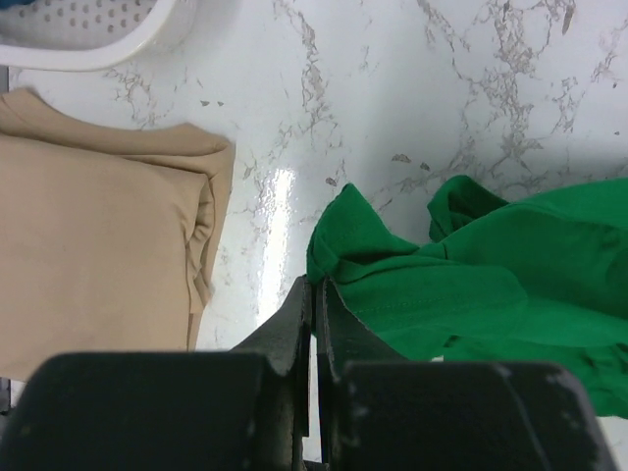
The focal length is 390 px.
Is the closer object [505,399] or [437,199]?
[505,399]

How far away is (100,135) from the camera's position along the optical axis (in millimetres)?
328

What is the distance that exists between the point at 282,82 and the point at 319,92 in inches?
1.25

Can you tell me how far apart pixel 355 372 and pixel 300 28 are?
0.326 metres

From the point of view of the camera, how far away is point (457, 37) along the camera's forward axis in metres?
0.301

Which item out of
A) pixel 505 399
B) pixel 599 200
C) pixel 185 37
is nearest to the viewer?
pixel 505 399

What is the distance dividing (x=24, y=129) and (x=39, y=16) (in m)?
0.092

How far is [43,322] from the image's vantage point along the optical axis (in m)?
0.349

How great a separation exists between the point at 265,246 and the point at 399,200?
124mm

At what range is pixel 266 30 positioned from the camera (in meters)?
0.308

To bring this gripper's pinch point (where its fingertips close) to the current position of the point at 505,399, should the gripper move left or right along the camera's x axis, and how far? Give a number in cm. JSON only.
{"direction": "right", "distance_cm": 1.7}

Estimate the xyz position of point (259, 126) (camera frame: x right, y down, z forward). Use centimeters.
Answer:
(-5.1, -9.3, 32.3)

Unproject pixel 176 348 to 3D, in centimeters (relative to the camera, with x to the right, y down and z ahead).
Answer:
(-13.3, 10.4, 35.4)

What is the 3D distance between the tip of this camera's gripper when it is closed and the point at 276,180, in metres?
0.197

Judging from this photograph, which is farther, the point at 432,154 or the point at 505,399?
the point at 432,154

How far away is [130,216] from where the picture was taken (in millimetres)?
316

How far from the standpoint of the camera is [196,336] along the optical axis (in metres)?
0.364

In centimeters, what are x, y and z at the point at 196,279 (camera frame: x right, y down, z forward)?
(-10.7, 3.7, 33.5)

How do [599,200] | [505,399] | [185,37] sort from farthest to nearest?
[185,37]
[599,200]
[505,399]

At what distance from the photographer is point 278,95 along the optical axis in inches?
12.51

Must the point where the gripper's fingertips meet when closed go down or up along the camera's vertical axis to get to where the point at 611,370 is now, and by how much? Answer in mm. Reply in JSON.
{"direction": "down", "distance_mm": 95}

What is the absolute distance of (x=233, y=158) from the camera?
12.81 inches

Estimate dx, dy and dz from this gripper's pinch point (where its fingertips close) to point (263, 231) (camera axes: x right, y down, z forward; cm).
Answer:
(-4.8, -2.4, 19.2)

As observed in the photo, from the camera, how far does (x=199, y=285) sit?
33.8 cm

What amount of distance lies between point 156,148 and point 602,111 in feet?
1.204

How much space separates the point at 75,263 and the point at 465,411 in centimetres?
37.3

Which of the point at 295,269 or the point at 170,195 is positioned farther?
the point at 295,269
